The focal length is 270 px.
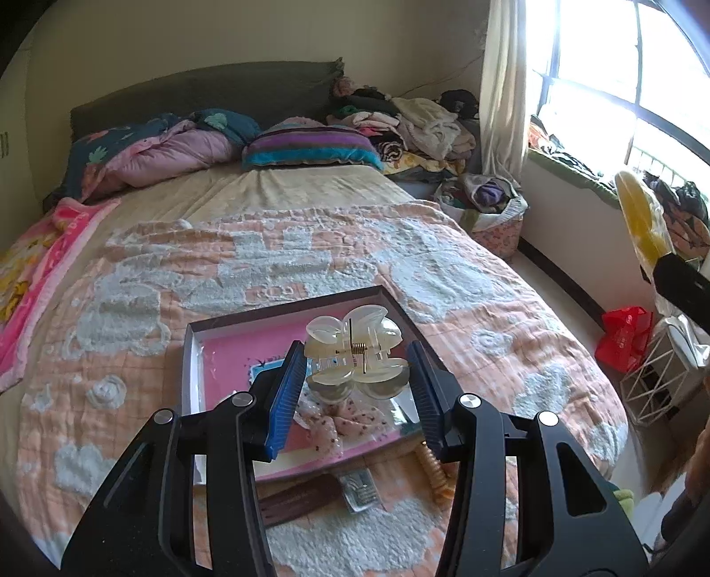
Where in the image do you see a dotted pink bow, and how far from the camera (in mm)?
[342,422], 256 mm

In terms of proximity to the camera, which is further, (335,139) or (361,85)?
(361,85)

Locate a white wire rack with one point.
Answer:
[657,382]

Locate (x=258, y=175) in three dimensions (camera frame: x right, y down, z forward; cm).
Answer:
(-37.8, -42.1, 96.9)

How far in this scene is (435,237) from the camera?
655 millimetres

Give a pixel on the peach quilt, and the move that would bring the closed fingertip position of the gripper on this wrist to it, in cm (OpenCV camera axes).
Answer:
(488, 284), offset (27.3, -3.1, 37.9)

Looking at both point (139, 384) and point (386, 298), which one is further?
point (386, 298)

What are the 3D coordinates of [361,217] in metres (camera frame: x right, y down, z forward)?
(0.018, -0.172, 0.707)

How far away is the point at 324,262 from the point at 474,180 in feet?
4.454

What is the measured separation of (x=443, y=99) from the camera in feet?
5.450

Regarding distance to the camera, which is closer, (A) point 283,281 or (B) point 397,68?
(A) point 283,281

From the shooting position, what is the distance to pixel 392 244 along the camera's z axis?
2.016 feet

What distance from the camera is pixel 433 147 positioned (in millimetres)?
1505

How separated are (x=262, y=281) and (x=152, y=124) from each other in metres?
1.144

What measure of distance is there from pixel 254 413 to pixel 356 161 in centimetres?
122.3

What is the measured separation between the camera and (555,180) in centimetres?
126.8

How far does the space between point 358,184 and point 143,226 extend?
72.6 centimetres

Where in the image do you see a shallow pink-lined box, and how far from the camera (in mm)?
[231, 329], 358 mm

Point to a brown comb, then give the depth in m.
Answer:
[297,502], 0.198 m

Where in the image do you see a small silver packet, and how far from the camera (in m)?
(362,491), 0.206 m

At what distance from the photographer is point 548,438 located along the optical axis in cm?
5.4

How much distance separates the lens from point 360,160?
115.0 centimetres

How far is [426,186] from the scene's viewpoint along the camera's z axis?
65.15 inches
